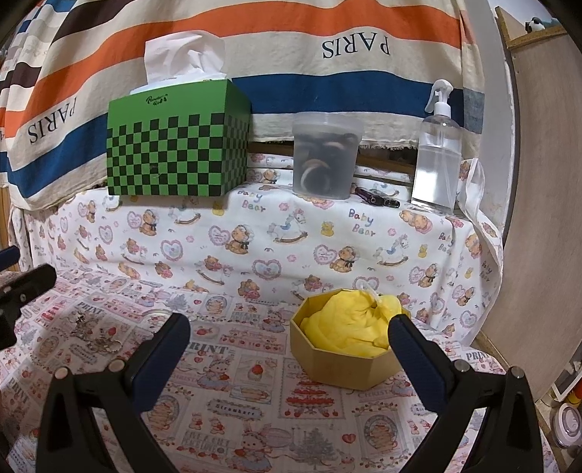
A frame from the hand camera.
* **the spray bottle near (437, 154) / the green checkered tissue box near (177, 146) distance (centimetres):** 34
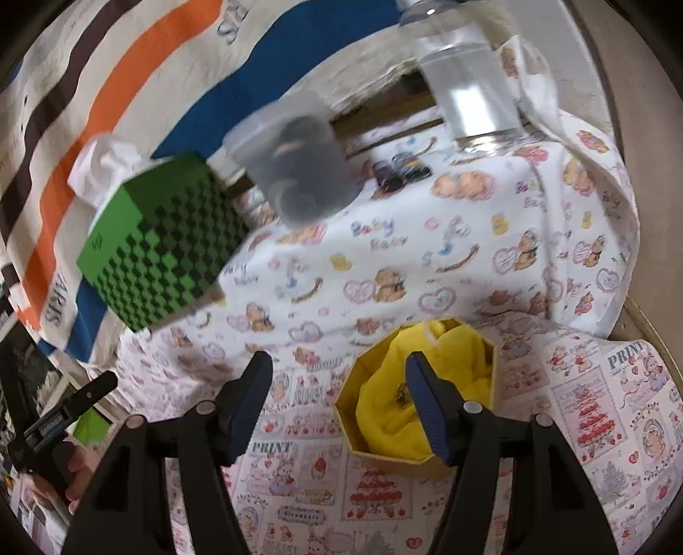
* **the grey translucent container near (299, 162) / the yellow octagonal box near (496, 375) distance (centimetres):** 20
